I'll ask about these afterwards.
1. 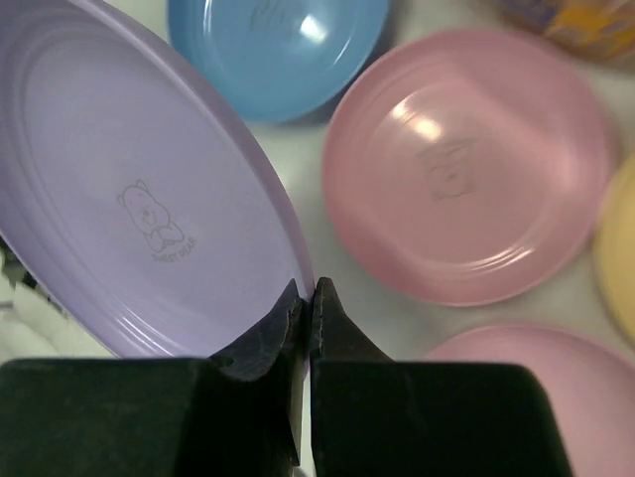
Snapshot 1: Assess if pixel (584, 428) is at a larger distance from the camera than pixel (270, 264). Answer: Yes
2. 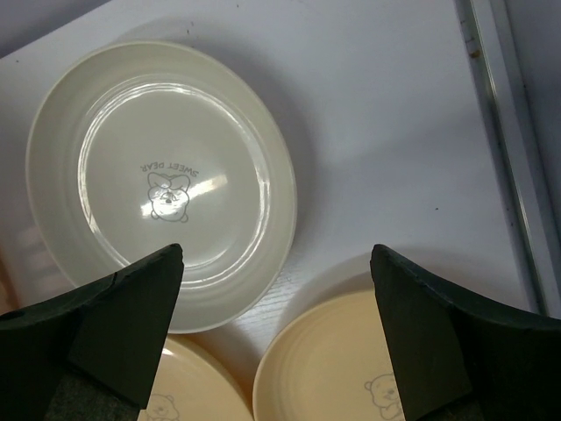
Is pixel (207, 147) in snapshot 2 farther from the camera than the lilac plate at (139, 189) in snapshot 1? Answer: Yes
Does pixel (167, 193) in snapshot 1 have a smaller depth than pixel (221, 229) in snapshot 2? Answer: Yes
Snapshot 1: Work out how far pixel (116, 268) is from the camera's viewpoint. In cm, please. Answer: 21.6 cm
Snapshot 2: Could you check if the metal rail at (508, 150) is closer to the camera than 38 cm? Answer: Yes
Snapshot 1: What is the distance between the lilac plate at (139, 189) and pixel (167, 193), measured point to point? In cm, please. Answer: 1.7 cm
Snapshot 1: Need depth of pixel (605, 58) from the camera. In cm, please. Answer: 27.7 cm
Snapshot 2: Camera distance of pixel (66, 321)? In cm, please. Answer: 7.3 cm
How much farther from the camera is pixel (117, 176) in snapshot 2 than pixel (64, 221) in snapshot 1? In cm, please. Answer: 5.1 cm
